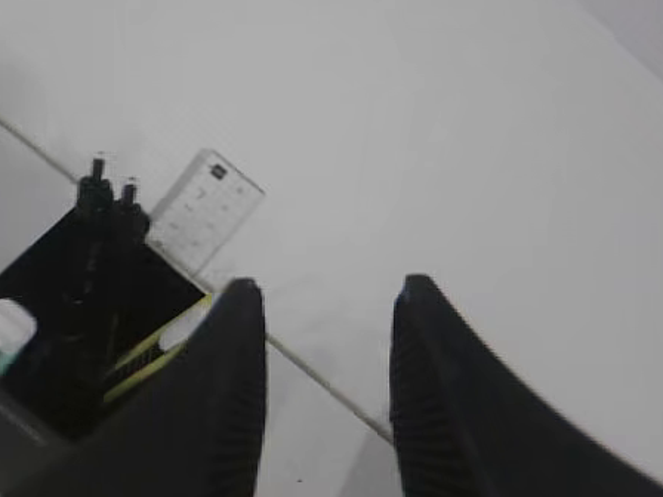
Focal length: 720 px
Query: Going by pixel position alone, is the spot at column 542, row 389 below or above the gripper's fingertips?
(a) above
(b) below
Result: (b)
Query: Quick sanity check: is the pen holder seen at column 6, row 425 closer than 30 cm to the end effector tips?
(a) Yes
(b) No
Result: (a)
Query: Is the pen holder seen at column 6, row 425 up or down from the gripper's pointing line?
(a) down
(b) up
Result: (a)
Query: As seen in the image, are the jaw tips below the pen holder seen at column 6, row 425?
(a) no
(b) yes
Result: (a)
